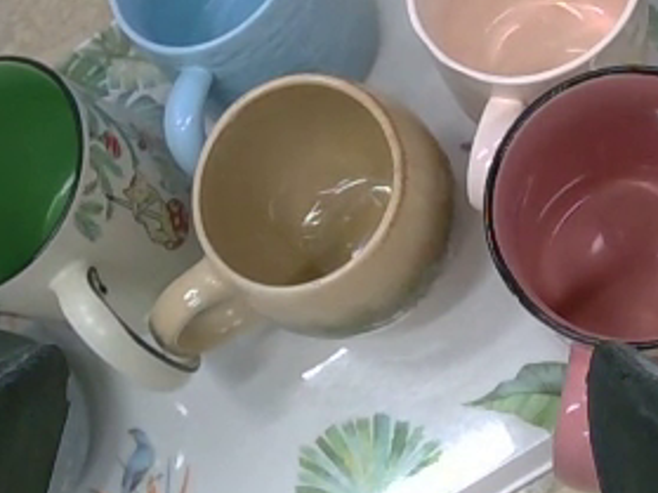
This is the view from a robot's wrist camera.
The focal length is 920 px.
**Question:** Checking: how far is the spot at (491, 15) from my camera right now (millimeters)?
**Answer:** About 397 mm

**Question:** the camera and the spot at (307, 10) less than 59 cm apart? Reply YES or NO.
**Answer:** YES

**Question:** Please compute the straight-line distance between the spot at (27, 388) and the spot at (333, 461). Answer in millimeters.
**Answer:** About 286 mm

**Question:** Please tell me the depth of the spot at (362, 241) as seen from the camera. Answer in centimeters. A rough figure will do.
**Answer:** About 42 cm

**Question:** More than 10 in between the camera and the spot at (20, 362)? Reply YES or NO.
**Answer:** NO

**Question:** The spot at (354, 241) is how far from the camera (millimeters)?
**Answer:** About 417 mm

